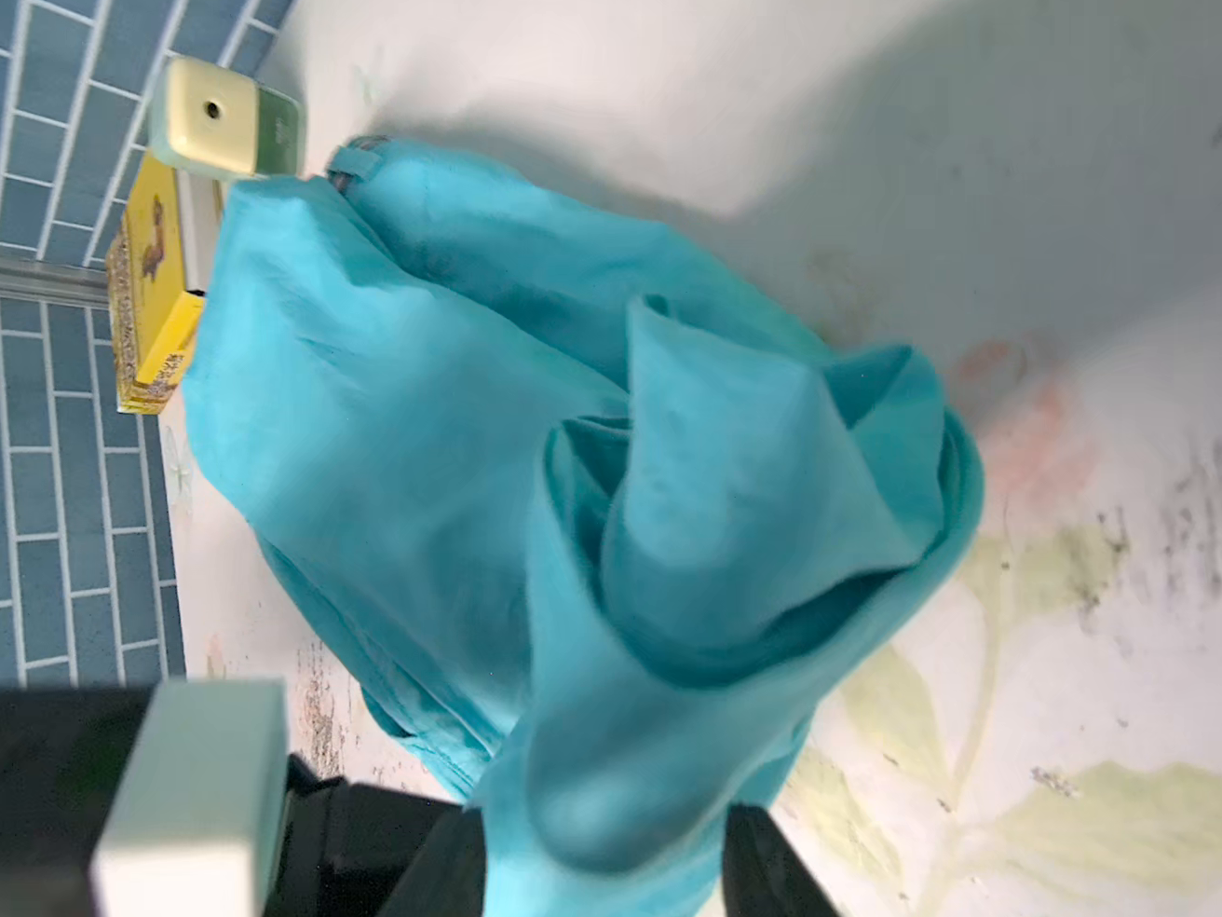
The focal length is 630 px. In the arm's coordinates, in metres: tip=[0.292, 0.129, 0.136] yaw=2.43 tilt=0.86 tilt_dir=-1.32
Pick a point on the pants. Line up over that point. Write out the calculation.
Pants: pixel (408, 429)
Where the gripper would land: (883, 646)
Gap right in the picture ≈ -0.162 m
Gap up in the picture ≈ 0.062 m
Picture right, in the arm's axes = (cos(yaw), sin(yaw)) = (cos(2.43), sin(2.43)) = (-0.757, 0.653)
Picture up, in the arm's axes = (-sin(yaw), cos(yaw)) = (-0.653, -0.757)
Move = gap right × picture right + gap up × picture up = -0.162 × (-0.757, 0.653) + 0.062 × (-0.653, -0.757) = (0.082, -0.153) m
Goal = tip + move = (0.292, 0.129) + (0.082, -0.153) = (0.374, -0.024) m
Distance to move = √(0.082² + (-0.153)²) = 0.174 m
Already lined up (within 0.02 m)? 0.174 ≥ 0.02, so no
